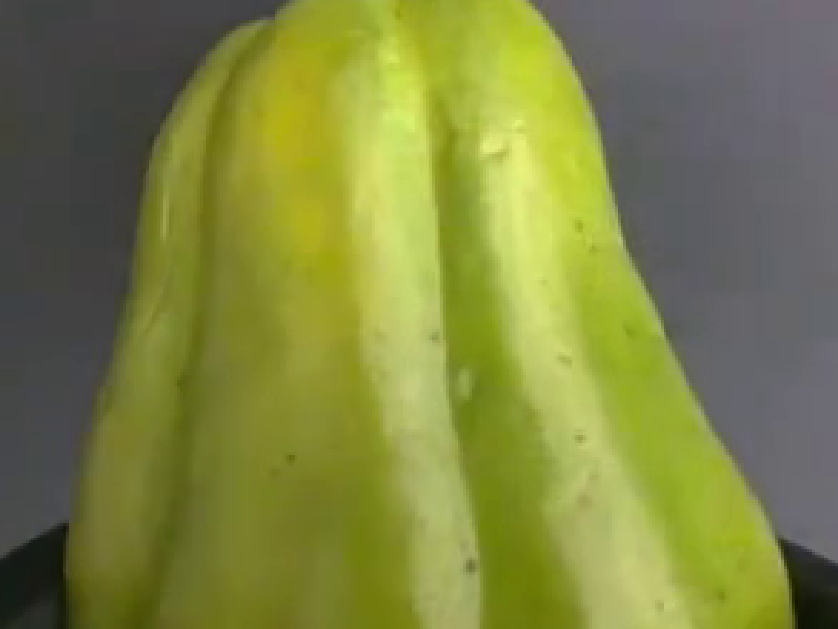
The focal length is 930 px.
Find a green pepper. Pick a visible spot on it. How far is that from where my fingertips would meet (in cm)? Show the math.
Where the fingertips would meet: at (440, 560), depth ≈ 10.9 cm
Green pepper: at (427, 456), depth ≈ 7.5 cm
Ahead = object depth - fingertip depth = 7.5 - 10.9 = -3.4 cm
Right of the fingertips ≈ -0.4 cm
Down from the fingertips ≈ -1.4 cm
Distance = sqrt(ahead^2 + right^2 + down^2) = sqrt((-3.4)^2 + (-0.4)^2 + (-1.4)^2) = 3.7 cm
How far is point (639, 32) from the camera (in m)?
0.147
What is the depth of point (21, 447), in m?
0.184
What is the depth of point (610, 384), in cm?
7.9
